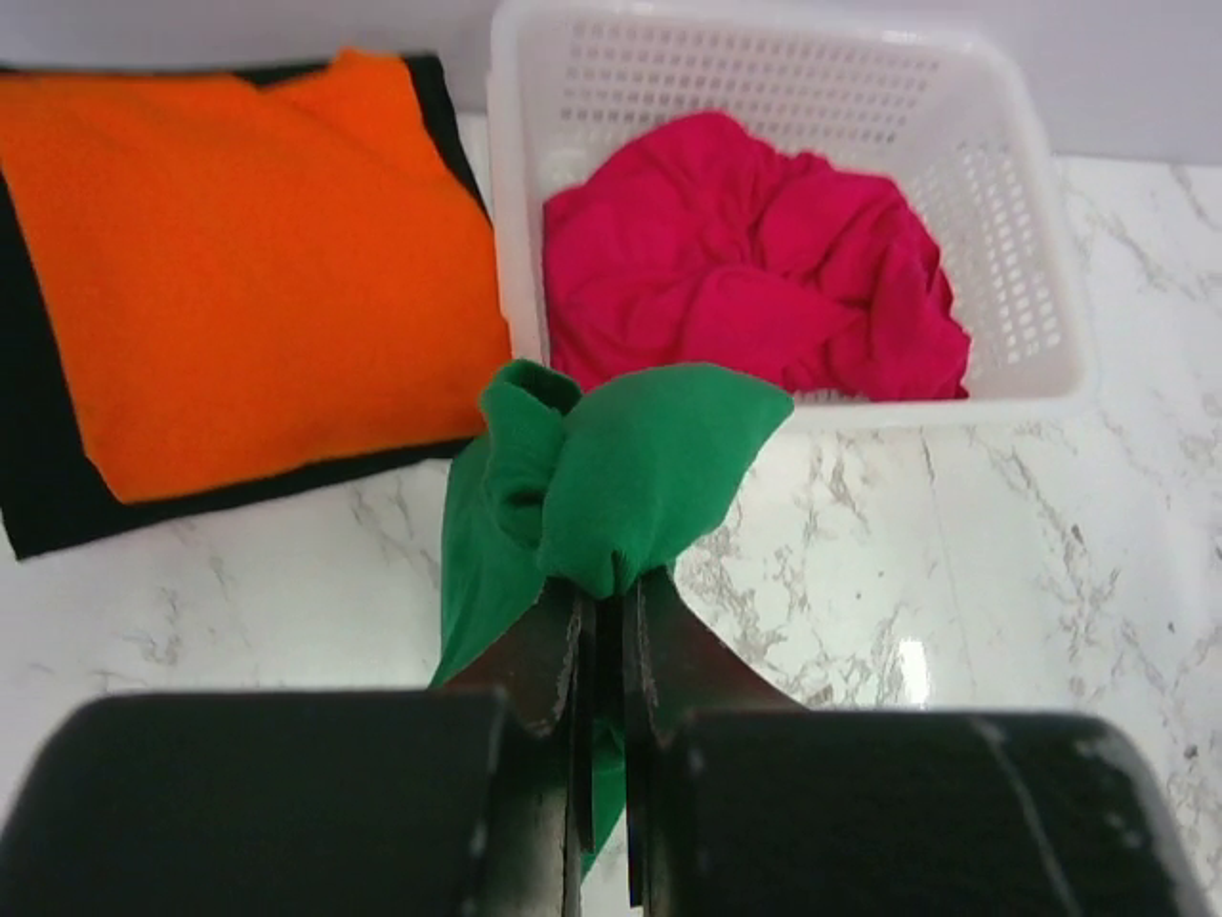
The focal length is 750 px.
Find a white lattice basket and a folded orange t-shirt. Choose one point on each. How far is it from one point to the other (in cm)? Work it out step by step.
White lattice basket: at (1012, 211), depth ≈ 48.1 cm
Folded orange t-shirt: at (249, 249), depth ≈ 35.6 cm
Gap across the image ≈ 43.8 cm
Depth gap = 48.1 − 35.6 = 12.5 cm
Distance = √(gap across the image² + depth gap²) = √(43.8² + 12.5²) = 45.5 cm
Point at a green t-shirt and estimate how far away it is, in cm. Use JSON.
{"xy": [611, 488], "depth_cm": 12.7}
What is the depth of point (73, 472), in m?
0.339
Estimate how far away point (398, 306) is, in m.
0.365
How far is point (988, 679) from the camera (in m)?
0.488
